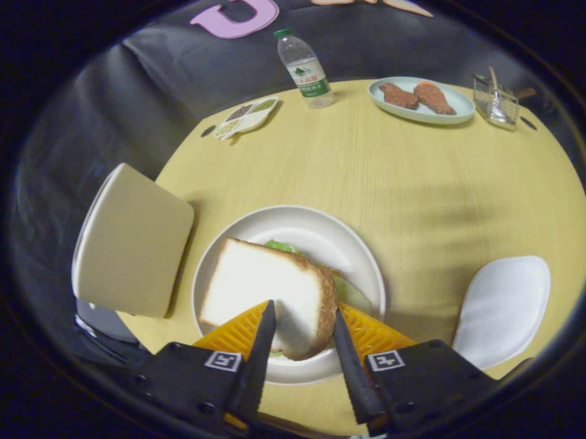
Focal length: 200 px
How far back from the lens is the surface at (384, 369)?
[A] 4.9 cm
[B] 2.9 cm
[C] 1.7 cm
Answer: A
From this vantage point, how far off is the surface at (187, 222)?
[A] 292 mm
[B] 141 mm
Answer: A
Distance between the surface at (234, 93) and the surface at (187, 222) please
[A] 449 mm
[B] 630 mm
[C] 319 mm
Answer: B
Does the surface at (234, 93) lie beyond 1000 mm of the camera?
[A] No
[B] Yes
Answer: A
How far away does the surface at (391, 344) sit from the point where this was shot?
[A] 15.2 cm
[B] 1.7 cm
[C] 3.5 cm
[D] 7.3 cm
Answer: D
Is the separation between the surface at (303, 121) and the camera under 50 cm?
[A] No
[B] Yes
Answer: B
